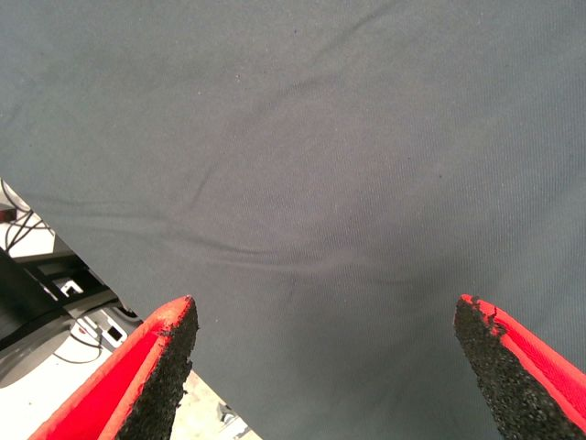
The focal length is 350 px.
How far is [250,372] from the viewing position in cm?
22.0

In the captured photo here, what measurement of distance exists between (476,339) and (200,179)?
0.526 ft

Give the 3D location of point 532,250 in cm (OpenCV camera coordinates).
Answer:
(12.0, 1.2, 17.7)

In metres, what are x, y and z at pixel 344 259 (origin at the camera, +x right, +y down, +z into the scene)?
(0.027, 0.018, 0.195)

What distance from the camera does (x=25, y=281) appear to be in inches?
18.95

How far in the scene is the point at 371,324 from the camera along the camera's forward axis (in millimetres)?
199

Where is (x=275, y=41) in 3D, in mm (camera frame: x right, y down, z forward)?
(-11, -94, 179)

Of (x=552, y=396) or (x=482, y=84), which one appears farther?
(x=482, y=84)

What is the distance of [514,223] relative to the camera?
176 mm

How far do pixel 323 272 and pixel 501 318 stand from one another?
0.122 m

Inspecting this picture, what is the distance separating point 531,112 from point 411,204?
0.229ft

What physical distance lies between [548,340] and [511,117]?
4.61 inches

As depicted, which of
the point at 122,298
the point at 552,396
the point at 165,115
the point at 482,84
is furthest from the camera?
the point at 122,298

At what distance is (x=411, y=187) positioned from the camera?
0.182m

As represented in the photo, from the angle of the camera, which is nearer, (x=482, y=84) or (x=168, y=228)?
(x=482, y=84)

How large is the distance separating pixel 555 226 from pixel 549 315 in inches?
1.85

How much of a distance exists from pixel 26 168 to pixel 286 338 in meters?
0.194

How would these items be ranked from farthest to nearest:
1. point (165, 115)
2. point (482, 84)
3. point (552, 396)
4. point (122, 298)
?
point (122, 298)
point (165, 115)
point (482, 84)
point (552, 396)

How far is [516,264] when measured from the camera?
180 mm

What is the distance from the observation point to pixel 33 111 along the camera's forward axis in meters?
0.210

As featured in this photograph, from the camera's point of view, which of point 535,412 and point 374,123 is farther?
point 374,123

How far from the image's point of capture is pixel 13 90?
20.9 cm

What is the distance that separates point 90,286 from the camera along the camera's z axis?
2.192 feet
